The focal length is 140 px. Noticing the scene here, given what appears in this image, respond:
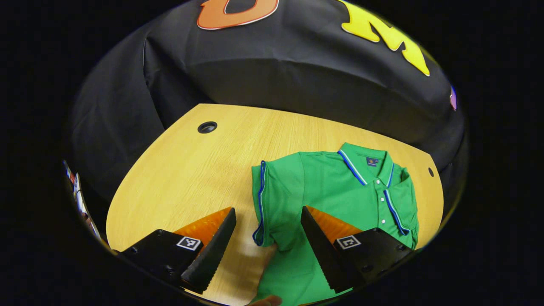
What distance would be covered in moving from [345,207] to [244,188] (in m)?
0.169

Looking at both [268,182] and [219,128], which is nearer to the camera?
[268,182]

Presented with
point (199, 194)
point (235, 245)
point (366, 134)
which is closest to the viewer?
point (235, 245)

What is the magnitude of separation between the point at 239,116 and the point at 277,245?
351 mm

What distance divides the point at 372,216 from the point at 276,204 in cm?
17.6

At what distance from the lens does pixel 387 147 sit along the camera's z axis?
0.305 meters

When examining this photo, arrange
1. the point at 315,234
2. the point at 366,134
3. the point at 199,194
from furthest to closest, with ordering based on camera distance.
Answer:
the point at 366,134 → the point at 199,194 → the point at 315,234

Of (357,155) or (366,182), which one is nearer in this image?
(366,182)

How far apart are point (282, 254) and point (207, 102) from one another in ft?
1.671

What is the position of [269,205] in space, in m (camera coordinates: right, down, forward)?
(-0.002, 0.082, 0.183)

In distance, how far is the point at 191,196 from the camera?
0.182 metres

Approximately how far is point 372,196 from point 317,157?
0.148m

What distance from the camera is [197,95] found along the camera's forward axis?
0.385 metres

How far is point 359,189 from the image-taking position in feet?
0.682

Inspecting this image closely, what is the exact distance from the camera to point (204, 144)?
268 mm

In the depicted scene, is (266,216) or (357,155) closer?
(266,216)

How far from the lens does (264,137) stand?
301 millimetres

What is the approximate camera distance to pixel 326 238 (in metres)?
0.079

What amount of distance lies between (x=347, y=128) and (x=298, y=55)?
10.91 inches

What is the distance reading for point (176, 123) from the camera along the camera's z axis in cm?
31.5

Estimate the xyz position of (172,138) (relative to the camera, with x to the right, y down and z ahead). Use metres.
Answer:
(-0.245, -0.047, 0.269)

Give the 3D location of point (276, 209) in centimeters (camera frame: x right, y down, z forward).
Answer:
(0.7, 8.8, 18.0)

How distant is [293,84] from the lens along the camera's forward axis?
31.9 cm
